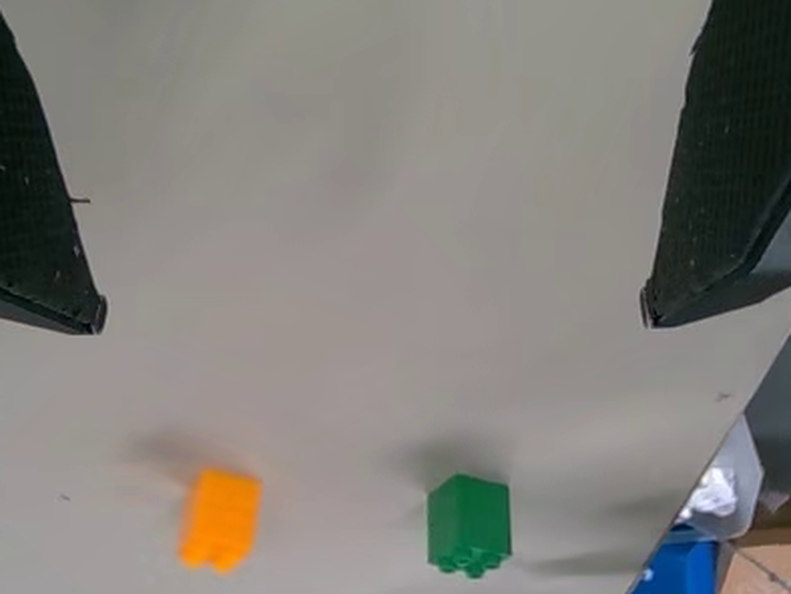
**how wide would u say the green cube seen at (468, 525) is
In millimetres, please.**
43 mm

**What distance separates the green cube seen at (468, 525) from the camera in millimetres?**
381 mm

